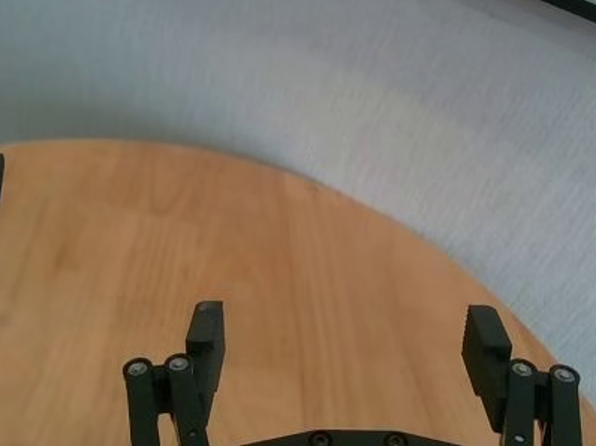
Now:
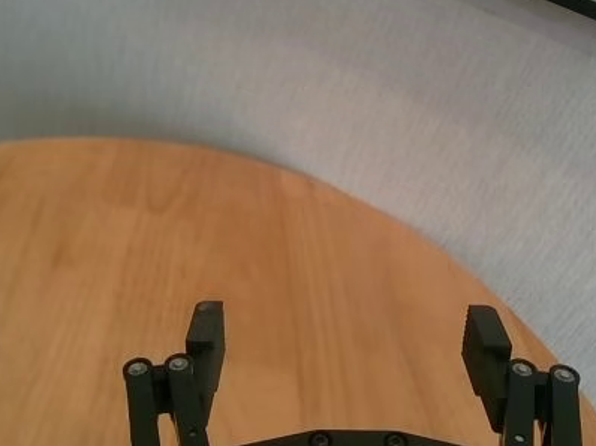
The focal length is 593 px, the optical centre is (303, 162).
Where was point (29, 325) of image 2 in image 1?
[31, 326]
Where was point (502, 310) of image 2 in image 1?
[504, 312]
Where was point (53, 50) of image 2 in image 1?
[58, 52]
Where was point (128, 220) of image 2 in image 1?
[131, 222]
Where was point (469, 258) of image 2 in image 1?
[473, 263]
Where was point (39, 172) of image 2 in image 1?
[43, 174]
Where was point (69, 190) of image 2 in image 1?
[73, 192]
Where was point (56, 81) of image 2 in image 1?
[61, 83]
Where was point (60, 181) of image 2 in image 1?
[64, 183]
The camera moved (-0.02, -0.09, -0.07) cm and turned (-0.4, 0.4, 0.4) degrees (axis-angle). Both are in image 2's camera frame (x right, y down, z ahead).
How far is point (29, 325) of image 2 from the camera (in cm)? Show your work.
Match in image 1: (31, 326)
Lens distortion: small
Corrected for the turn = (31, 326) rotated by (0.4, -0.4, -0.4) degrees = (28, 324)
Disparity in x = 28 − 29 = -1 px, too small to triangulate
Depth by eye ≈ 35.0 cm
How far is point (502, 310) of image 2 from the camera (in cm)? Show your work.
Match in image 1: (504, 312)
Lens distortion: small
Corrected for the turn = (504, 312) rotated by (0.4, -0.4, -0.4) degrees = (500, 306)
Disparity in y = 306 − 310 = -4 px, too small to triangulate
Depth by eye ≈ 49.8 cm
